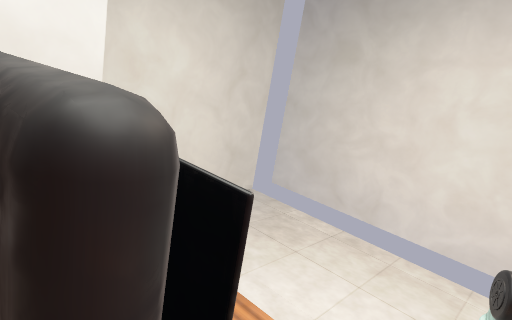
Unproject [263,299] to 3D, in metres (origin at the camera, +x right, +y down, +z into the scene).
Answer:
(0.049, 0.907, 2.202)

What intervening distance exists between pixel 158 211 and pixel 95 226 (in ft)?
0.062

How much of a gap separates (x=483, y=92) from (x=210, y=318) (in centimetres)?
360.4

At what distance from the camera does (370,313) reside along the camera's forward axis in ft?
7.376

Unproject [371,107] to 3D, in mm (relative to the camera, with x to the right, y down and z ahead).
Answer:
(1288, -585, 3778)

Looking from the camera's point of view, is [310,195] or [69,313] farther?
[310,195]

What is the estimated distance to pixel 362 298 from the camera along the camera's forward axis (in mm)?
2402

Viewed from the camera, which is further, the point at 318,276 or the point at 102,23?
the point at 318,276

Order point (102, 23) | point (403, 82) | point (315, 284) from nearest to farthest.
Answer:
point (102, 23), point (315, 284), point (403, 82)

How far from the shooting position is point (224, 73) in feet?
11.636

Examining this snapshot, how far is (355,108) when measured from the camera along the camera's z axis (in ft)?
12.820

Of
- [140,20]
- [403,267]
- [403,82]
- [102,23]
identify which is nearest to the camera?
[102,23]

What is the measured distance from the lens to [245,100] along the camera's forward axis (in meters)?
3.876

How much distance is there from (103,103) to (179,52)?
10.580 feet

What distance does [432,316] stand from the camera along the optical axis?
2333mm

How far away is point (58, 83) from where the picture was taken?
10.8 cm

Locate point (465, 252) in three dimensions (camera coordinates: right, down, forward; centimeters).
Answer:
(199.7, 88.2, 323.0)

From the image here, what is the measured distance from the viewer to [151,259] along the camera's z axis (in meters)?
0.109

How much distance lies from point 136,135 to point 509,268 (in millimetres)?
3821

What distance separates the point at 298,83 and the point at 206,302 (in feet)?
14.408

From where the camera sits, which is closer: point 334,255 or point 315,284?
point 315,284

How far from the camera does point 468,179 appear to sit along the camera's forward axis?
318.0 cm

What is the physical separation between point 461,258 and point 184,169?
3766mm
